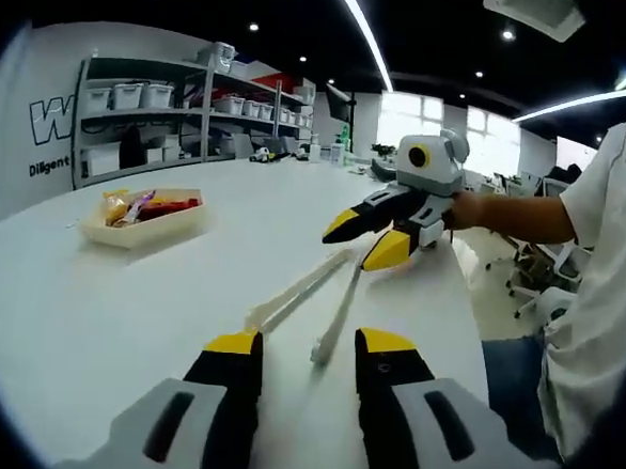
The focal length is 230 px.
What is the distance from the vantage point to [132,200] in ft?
0.913

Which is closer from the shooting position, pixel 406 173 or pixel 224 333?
pixel 224 333

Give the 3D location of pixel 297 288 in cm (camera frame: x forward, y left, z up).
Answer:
(17.6, 1.2, -4.3)

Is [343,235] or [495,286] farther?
[495,286]

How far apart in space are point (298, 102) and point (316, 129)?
1221 millimetres

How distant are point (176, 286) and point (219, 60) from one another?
3.010 meters

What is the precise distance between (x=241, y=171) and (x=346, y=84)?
17.228 ft

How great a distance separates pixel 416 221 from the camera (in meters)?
0.207

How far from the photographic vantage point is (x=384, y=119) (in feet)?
15.824

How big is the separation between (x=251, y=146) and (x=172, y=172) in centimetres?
228.1

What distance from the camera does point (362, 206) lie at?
0.841 ft

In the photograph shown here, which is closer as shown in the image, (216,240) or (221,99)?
(216,240)

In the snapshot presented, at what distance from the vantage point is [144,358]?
0.305ft

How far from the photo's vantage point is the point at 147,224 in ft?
0.657

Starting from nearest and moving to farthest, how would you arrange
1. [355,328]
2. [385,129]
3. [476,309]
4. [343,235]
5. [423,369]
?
[423,369], [355,328], [343,235], [476,309], [385,129]

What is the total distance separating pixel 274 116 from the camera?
134.39 inches

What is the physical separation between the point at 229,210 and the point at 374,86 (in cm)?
583.7

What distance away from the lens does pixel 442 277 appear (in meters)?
0.217

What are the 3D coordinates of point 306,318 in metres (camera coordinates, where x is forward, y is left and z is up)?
(0.154, 0.005, -0.060)

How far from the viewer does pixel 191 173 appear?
2.645 feet

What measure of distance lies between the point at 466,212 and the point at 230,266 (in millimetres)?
301

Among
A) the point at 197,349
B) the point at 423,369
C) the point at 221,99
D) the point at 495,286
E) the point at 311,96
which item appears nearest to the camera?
the point at 423,369

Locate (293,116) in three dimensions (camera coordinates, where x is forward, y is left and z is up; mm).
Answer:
(3900, 369, 2249)
